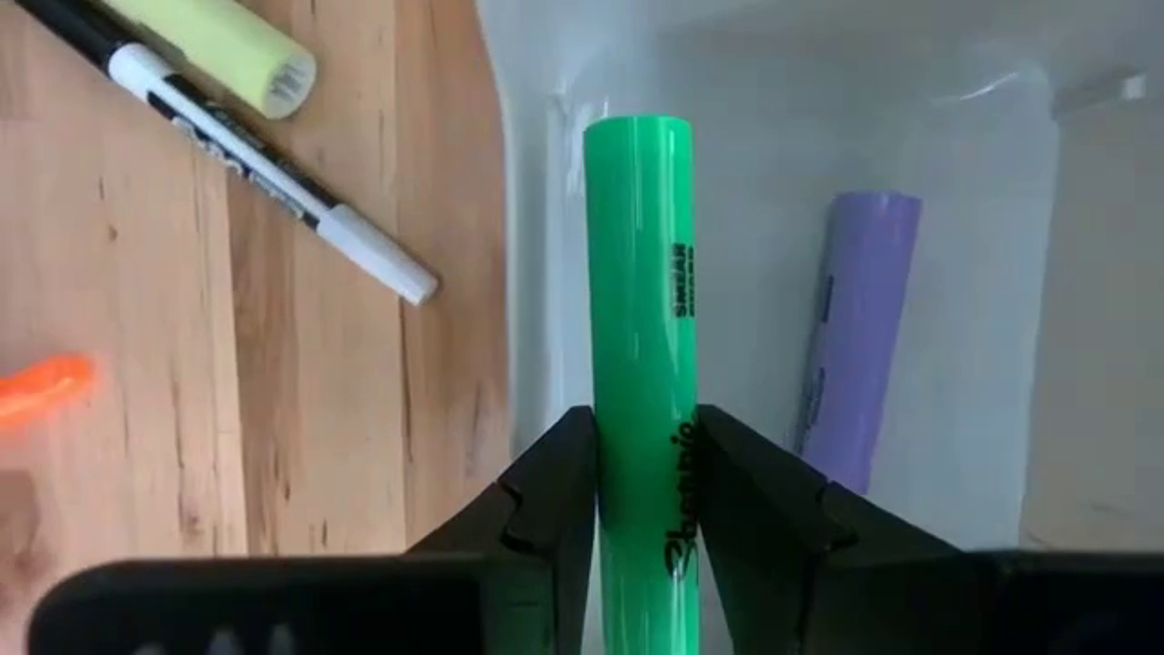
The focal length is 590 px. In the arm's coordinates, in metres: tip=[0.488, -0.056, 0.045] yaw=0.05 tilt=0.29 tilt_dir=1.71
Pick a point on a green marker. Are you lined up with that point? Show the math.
Green marker: at (641, 312)
Going straight down, the gripper lands at: (649, 428)
Gap right in the picture ~ -0.002 m
Gap up in the picture ~ 0.022 m
Picture right, in the arm's axes = (cos(yaw), sin(yaw)) = (cos(0.05), sin(0.05)) = (0.999, 0.050)
Picture up, in the arm's axes = (-sin(yaw), cos(yaw)) = (-0.050, 0.999)
Move = gap right * picture right + gap up * picture up = -0.002 * (0.999, 0.050) + 0.022 * (-0.050, 0.999) = (-0.003, 0.022) m
Target = tip + move = (0.488, -0.056) + (-0.003, 0.022) = (0.485, -0.034) m
Distance to move = sqrt((-0.003)**2 + 0.022**2) = 0.022 m
Lined up (within 0.02 m)? 0.022 >= 0.02, so no
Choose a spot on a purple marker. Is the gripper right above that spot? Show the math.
Purple marker: at (852, 346)
Going straight down, the gripper lands at: (649, 428)
Gap right in the picture ~ 0.050 m
Gap up in the picture ~ 0.012 m
Picture right, in the arm's axes = (cos(yaw), sin(yaw)) = (cos(0.05), sin(0.05)) = (0.999, 0.050)
Picture up, in the arm's axes = (-sin(yaw), cos(yaw)) = (-0.050, 0.999)
Move = gap right * picture right + gap up * picture up = 0.050 * (0.999, 0.050) + 0.012 * (-0.050, 0.999) = (0.049, 0.014) m
Target = tip + move = (0.488, -0.056) + (0.049, 0.014) = (0.537, -0.042) m
Distance to move = sqrt(0.049**2 + 0.014**2) = 0.051 m
Lined up (within 0.02 m)? 0.051 >= 0.02, so no
